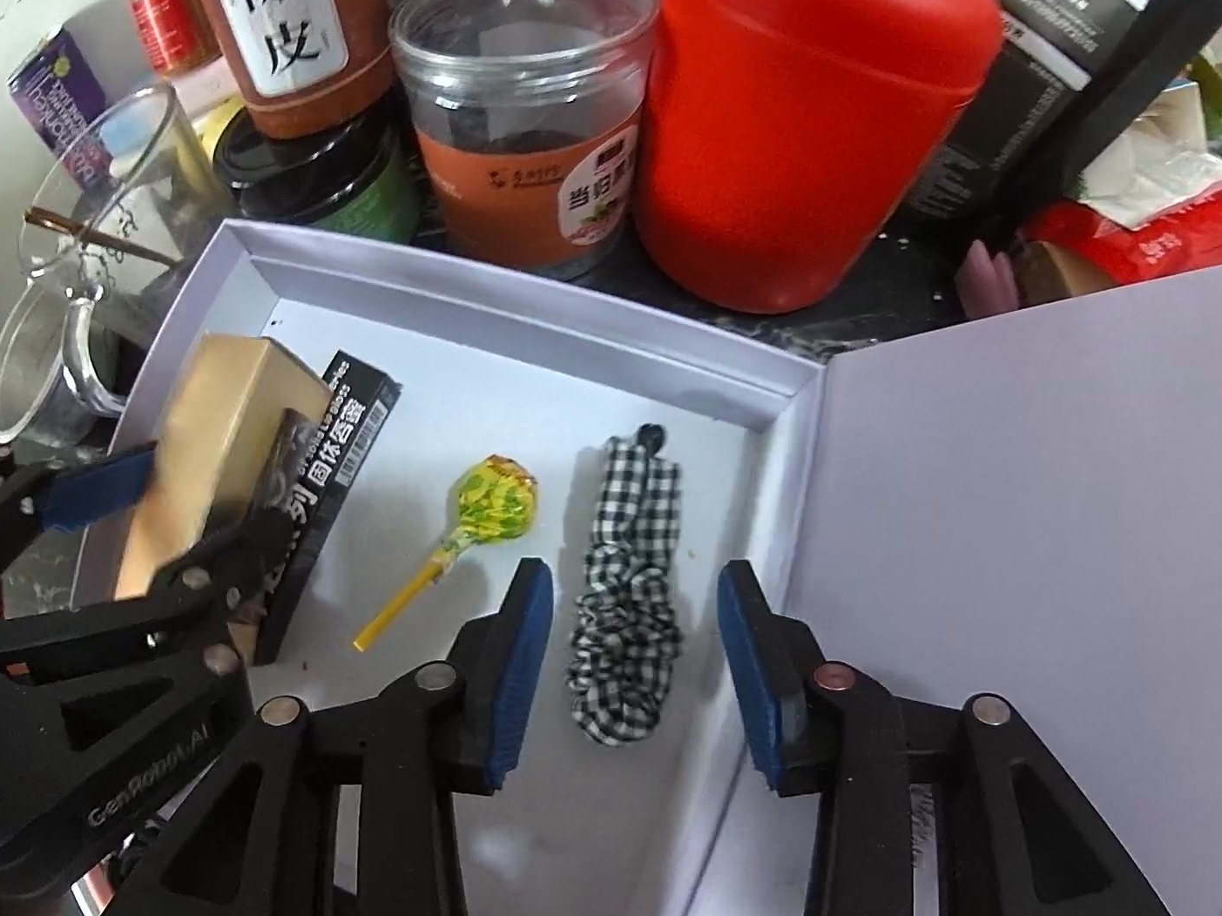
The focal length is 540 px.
How far is the lollipop at (494, 503) located from the brown label at (509, 205)? Report lengths in meters.
Answer:
0.098
How far is the red canister at (813, 98) to the scrunchie at (624, 577)? Report lengths in meters.
Answer:
0.145
How wide is the scrunchie, for grasping purposes? Report lengths in meters.
Answer:
0.027
Need depth of the gold carton from the camera. Report lengths in meters.
Answer:
0.122
